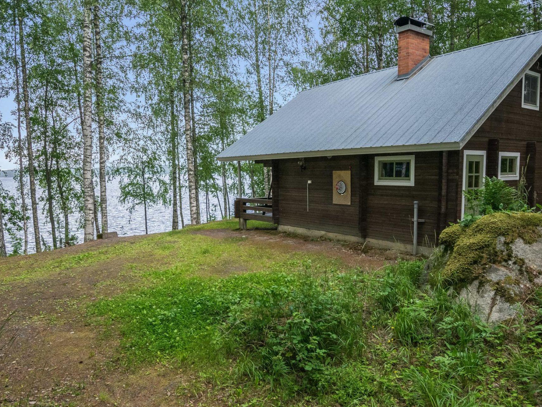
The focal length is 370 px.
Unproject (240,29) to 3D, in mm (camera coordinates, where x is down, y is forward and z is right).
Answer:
(-9722, 20699, -1747)

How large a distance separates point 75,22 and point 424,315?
61.9ft

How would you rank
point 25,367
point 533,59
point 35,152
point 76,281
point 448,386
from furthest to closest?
point 35,152, point 533,59, point 76,281, point 25,367, point 448,386

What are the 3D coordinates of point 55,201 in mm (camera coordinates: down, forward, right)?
(-100, 21345, -12717)

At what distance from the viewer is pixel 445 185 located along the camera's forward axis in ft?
27.1

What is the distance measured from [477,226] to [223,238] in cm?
864

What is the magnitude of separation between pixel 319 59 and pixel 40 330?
2137 cm

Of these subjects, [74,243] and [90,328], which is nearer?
[90,328]

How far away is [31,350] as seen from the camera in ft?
14.1

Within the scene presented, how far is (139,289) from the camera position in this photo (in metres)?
6.58

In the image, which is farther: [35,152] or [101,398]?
[35,152]

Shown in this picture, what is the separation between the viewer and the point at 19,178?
20240 mm

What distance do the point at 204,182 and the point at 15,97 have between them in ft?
39.2

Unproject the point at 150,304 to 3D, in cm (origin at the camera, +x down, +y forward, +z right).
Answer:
(159, 564, -188)

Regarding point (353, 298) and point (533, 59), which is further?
point (533, 59)

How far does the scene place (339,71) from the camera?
72.0 feet

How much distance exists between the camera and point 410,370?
3.50 meters

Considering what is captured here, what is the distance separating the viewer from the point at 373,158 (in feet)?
32.4

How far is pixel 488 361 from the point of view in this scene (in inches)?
135

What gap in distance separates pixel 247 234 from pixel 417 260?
24.6 feet

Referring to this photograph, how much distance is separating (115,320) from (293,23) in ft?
65.6

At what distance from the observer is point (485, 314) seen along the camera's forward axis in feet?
13.0

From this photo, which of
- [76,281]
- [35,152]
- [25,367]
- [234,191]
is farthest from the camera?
[234,191]
